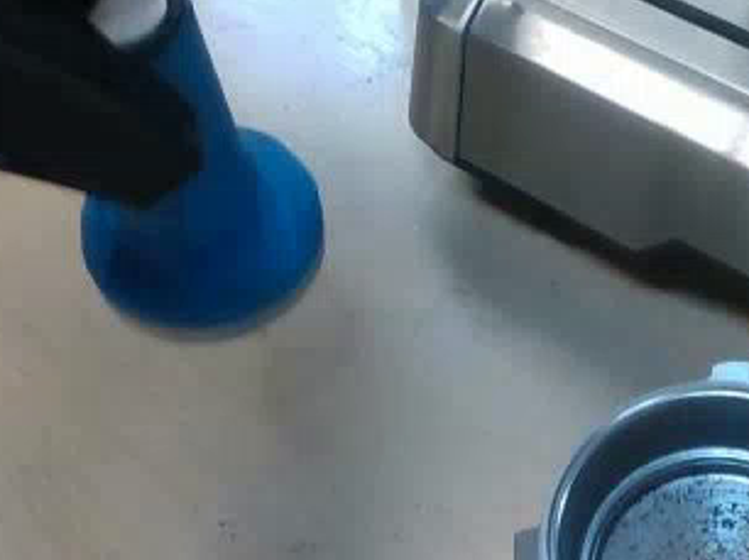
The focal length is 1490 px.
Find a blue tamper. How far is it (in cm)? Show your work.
Position in the image: (206, 257)
Opposite edges: (201, 37), (201, 326)
Apparent size = 326 - 37 = 289 px
Actual size ~ 5.7 cm
Distance from the camera = focal length * actual size / apparent size = 1490 * 5.7 / 289 = 29.4 cm
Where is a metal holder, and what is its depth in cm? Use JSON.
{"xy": [713, 556], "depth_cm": 26.5}
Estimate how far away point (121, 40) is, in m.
0.259
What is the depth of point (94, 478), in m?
0.343
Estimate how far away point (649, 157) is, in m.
0.320
